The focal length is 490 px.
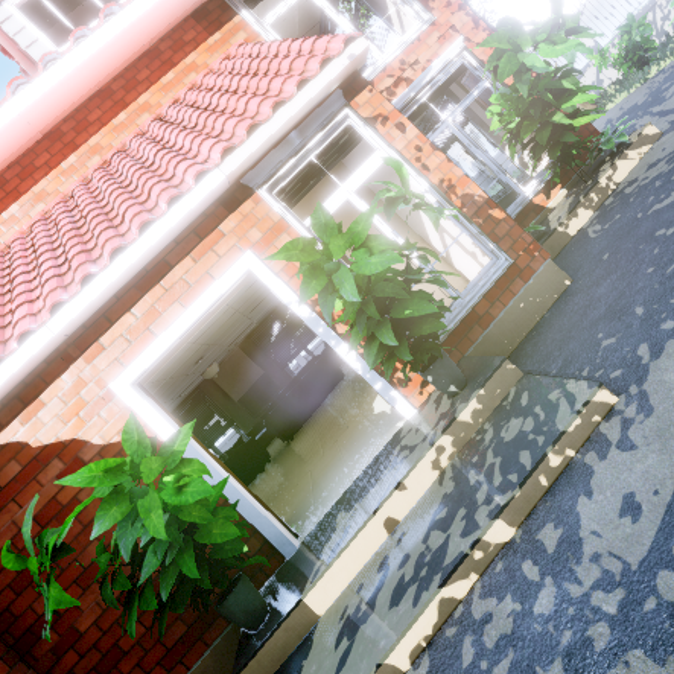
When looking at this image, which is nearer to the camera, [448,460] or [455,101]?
[448,460]

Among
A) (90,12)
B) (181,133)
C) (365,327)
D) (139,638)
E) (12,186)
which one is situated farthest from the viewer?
(90,12)

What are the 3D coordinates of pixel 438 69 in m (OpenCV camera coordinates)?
(1.58, -4.14, 7.03)

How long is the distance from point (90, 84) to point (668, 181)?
7277 millimetres

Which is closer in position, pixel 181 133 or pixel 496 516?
pixel 496 516

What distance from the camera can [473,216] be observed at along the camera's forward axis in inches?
192

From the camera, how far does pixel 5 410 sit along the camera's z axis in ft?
14.8

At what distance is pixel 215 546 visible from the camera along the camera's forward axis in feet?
12.2

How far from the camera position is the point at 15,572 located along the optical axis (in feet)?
14.7

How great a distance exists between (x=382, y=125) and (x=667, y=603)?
14.5 ft

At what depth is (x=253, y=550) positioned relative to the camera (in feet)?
15.2

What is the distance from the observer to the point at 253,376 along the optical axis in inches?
647

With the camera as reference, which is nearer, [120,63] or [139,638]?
[139,638]

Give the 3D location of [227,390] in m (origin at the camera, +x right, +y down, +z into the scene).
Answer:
(-3.54, 1.65, 16.38)

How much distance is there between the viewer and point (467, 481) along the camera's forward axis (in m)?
3.34

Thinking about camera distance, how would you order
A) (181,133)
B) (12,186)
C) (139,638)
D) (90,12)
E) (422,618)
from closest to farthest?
1. (422,618)
2. (139,638)
3. (181,133)
4. (12,186)
5. (90,12)

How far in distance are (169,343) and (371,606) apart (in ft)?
9.04

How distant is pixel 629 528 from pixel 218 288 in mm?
3668

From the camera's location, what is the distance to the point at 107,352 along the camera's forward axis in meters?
4.58

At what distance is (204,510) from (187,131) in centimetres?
395

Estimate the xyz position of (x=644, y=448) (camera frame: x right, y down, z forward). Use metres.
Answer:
(1.53, 0.54, 2.42)

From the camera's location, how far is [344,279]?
3300 mm

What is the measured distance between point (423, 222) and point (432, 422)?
3.30 meters
